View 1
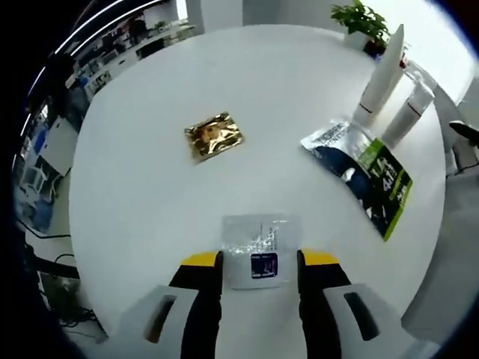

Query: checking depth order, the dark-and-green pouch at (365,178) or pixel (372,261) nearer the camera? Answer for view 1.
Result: pixel (372,261)
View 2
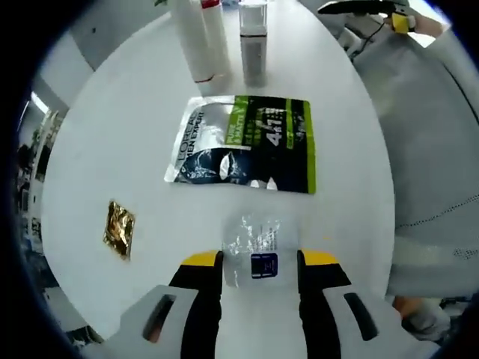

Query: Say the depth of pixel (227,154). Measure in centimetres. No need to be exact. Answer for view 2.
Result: 16
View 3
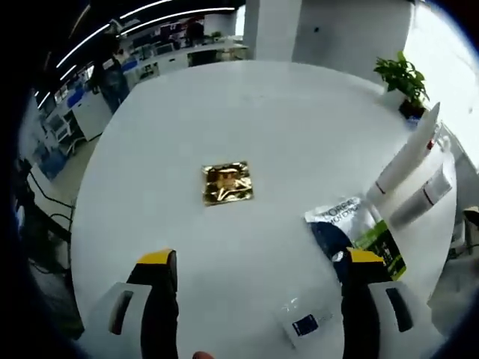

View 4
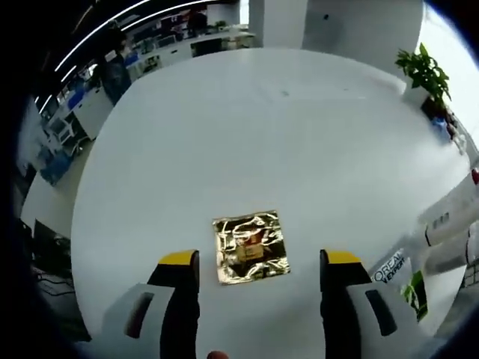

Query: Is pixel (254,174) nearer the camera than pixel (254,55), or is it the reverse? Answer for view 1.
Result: pixel (254,174)
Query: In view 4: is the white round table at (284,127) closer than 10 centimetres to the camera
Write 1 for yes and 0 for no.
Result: 0
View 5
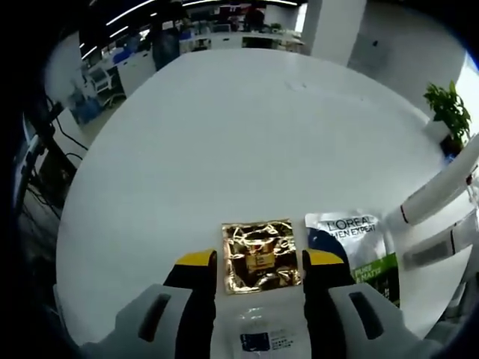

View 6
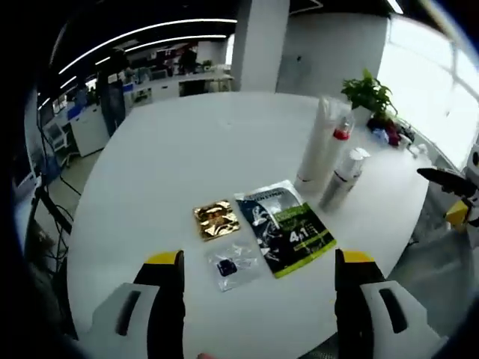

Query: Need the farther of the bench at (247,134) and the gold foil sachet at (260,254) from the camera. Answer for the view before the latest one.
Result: bench
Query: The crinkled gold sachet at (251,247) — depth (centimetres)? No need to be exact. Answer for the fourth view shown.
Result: 14
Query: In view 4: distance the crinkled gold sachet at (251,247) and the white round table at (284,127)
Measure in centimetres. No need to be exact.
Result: 17
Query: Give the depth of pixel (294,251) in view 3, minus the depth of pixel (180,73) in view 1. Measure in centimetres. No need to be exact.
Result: -12
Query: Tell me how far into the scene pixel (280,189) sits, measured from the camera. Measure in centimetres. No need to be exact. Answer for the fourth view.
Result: 17
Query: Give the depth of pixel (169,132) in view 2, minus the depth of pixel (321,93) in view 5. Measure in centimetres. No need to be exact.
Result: -14
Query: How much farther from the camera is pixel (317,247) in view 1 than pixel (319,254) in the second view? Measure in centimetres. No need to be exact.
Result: 4
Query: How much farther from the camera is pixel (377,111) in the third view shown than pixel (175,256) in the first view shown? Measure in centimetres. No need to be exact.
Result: 32
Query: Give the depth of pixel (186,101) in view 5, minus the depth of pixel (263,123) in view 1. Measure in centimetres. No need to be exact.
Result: 6
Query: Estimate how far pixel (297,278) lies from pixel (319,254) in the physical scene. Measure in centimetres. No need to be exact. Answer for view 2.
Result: 6
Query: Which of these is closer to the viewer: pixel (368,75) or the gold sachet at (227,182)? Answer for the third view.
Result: gold sachet at (227,182)
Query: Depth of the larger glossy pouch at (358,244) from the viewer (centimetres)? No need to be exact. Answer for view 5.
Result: 13
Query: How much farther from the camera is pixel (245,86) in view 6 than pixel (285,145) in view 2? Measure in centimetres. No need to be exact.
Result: 215
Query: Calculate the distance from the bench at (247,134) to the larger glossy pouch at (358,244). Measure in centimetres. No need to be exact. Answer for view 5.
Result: 19
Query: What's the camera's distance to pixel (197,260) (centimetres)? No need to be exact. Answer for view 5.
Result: 9
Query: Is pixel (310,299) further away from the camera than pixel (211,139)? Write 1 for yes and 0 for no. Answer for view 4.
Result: 0
